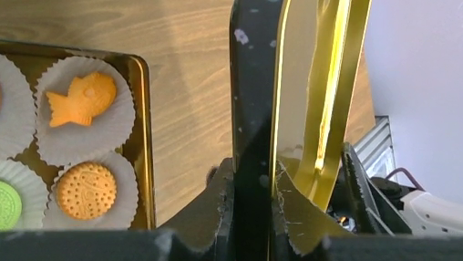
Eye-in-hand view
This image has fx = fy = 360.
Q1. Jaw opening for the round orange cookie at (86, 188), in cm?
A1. 5 cm

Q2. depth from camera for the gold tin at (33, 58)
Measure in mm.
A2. 270 mm

